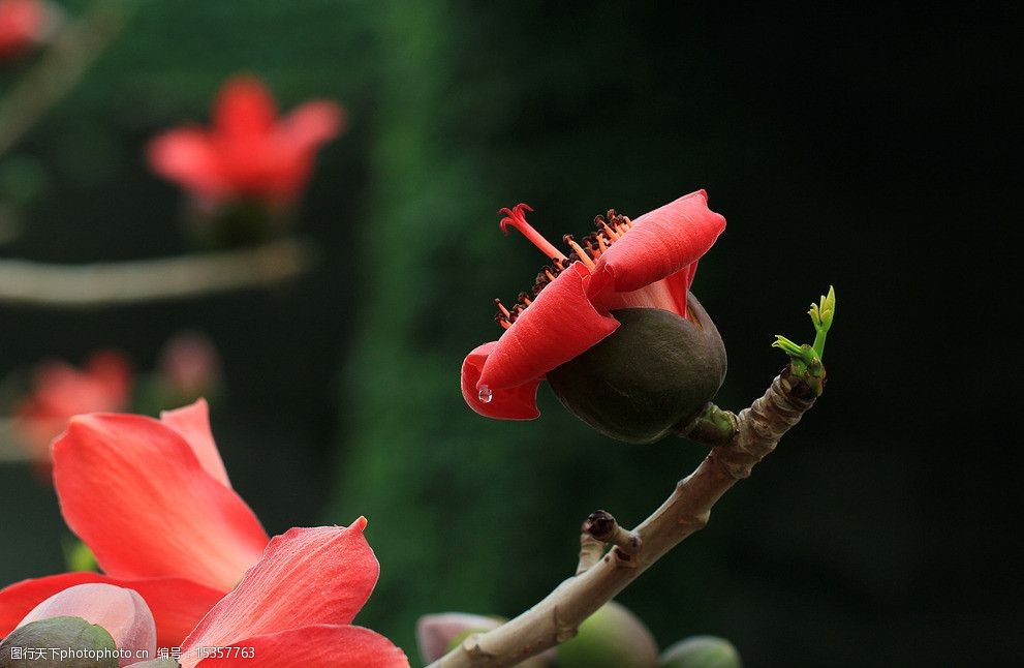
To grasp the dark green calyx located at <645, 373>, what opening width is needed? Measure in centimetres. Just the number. 3.5
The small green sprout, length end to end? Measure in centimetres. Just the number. 1.9
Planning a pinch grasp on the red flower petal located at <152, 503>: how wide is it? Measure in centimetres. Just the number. 3.3
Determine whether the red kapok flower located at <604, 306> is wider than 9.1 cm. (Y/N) N
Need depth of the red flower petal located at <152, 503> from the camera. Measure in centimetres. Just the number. 37.6
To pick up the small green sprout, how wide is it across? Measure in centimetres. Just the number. 1.0
